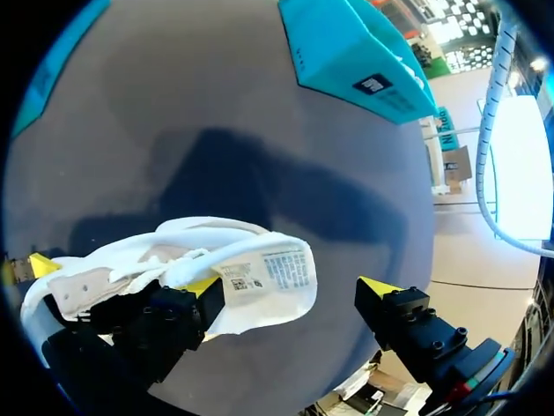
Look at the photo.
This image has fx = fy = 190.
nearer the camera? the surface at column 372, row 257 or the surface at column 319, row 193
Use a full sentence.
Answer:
In this photo, of the surface at column 372, row 257 and the surface at column 319, row 193, the one closer to the camera is the surface at column 319, row 193.
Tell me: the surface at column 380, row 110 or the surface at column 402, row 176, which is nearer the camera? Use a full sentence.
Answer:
In the comparison between the surface at column 380, row 110 and the surface at column 402, row 176, the closer to the camera is the surface at column 380, row 110.
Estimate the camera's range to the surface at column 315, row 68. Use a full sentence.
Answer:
The camera's distance to the surface at column 315, row 68 comes out to 20.4 centimeters.
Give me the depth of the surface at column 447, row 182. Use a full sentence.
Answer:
The estimated depth of the surface at column 447, row 182 from the camera is 98.7 centimeters.
